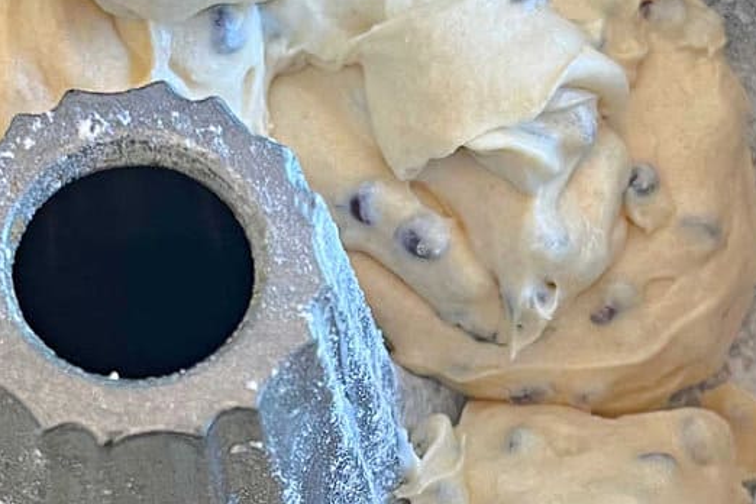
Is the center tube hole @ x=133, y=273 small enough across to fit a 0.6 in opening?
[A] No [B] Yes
A
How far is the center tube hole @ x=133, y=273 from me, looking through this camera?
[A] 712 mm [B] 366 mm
B
